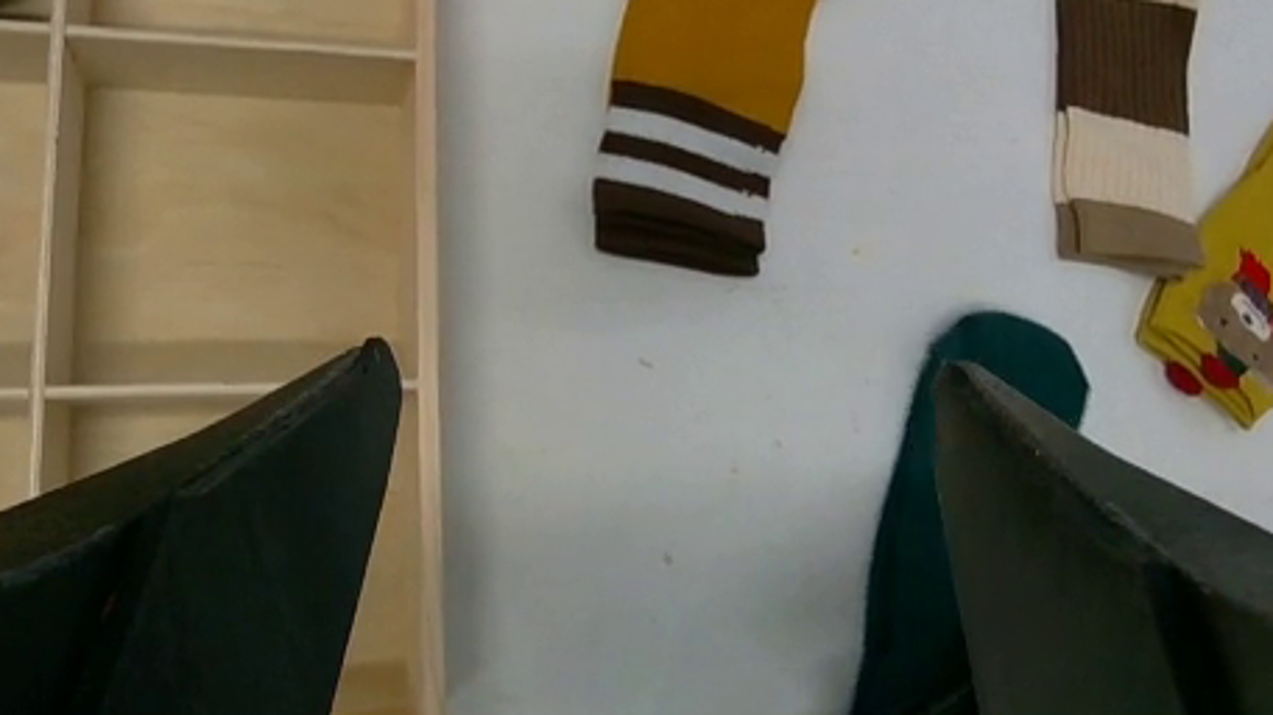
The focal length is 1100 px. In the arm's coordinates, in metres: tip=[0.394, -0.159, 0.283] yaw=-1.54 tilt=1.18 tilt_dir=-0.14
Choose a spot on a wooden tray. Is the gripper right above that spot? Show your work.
Wooden tray: at (118, 199)
Where the gripper would land: (425, 467)
Error right in the picture ≈ -0.103 m
Error up in the picture ≈ 0.087 m
Picture right, in the arm's axes = (cos(yaw), sin(yaw)) = (cos(-1.54), sin(-1.54)) = (0.031, -1.000)
Picture up, in the arm's axes = (-sin(yaw), cos(yaw)) = (1.000, 0.031)
Move = error right × picture right + error up × picture up = -0.103 × (0.031, -1.000) + 0.087 × (1.000, 0.031) = (0.084, 0.106) m
New position = tip + move = (0.394, -0.159) + (0.084, 0.106) = (0.478, -0.053) m
Length of the move = √(0.084² + 0.106²) = 0.135 m
Lined up (within 0.02 m)? 0.135 ≥ 0.02, so no
